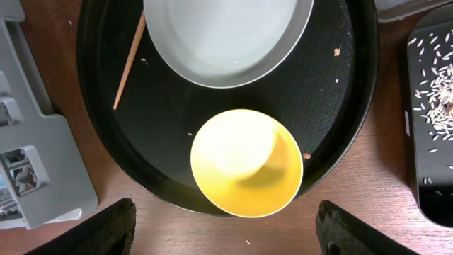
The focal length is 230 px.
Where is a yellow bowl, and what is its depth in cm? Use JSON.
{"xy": [245, 158], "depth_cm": 28.5}
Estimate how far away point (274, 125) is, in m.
0.248
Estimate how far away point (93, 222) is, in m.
0.071
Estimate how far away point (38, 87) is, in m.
0.360
